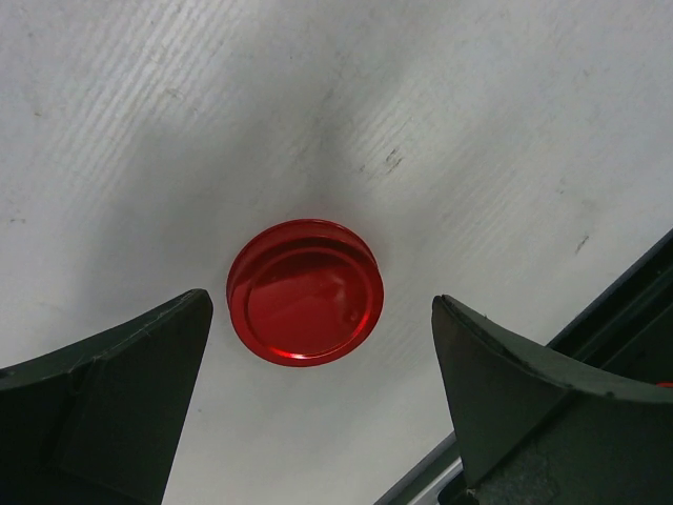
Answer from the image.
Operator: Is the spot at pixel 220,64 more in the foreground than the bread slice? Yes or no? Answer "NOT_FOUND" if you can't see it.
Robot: NOT_FOUND
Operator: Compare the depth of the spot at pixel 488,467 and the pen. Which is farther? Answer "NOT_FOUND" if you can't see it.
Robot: NOT_FOUND
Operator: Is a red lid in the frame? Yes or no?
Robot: Yes.
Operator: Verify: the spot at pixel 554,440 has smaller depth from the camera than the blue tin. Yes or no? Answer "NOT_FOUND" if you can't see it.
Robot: NOT_FOUND
